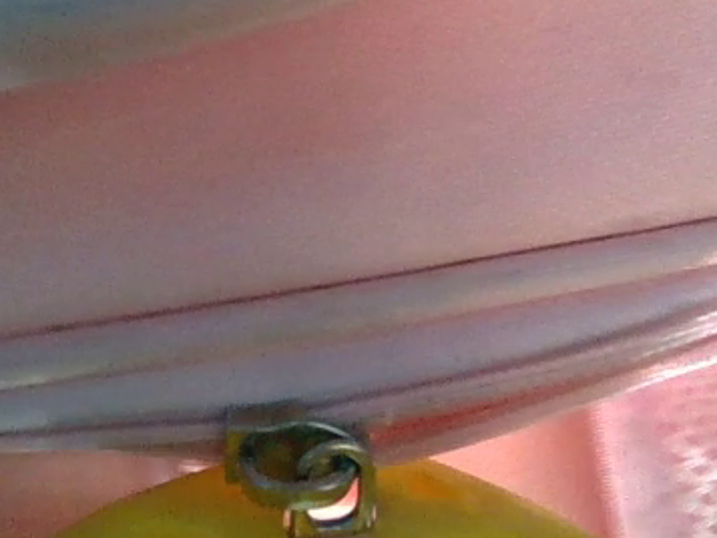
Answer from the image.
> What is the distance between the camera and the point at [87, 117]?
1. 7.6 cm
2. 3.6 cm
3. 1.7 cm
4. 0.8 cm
1.
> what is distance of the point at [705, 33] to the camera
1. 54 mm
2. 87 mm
2.
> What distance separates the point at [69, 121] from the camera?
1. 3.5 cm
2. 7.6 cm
2.
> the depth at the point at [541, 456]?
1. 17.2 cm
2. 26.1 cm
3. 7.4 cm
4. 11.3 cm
4.
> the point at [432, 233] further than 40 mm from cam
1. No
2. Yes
2.
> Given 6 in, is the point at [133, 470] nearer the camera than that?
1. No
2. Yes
2.
